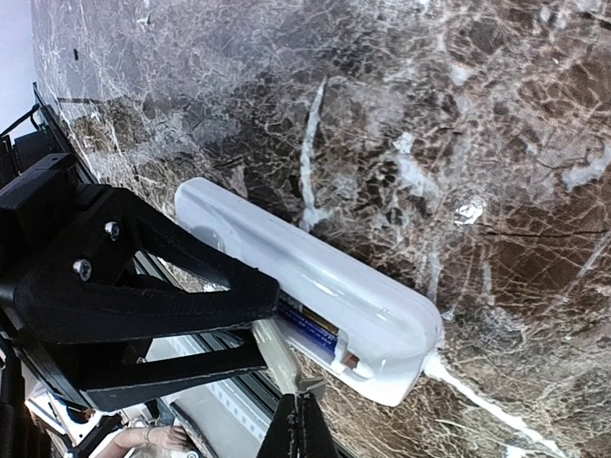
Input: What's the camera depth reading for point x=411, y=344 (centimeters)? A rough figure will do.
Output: 9cm
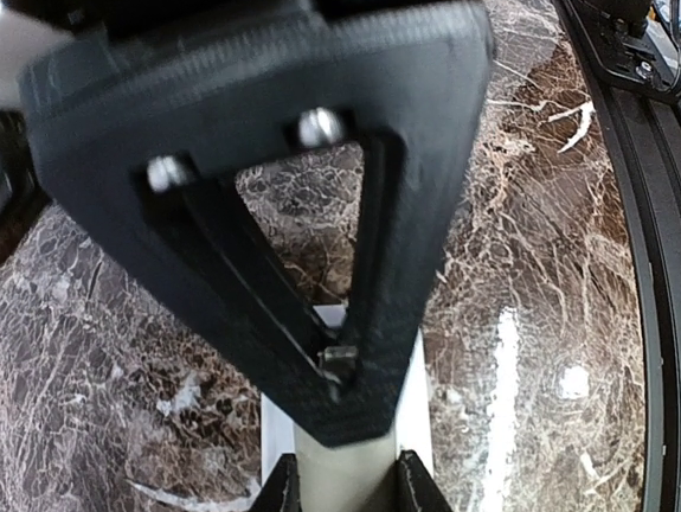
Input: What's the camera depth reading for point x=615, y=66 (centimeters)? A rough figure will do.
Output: 20cm
